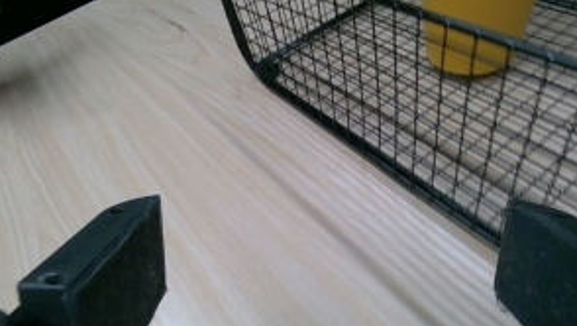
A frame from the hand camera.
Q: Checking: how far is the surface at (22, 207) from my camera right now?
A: Roughly 29.8 cm.
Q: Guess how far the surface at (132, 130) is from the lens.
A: Roughly 33.6 cm.
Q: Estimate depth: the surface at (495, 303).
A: Roughly 18.5 cm.
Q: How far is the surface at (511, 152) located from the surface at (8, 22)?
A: Roughly 69.3 cm.
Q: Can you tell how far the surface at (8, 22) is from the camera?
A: Roughly 63.2 cm.
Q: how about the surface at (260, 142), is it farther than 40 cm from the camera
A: No.
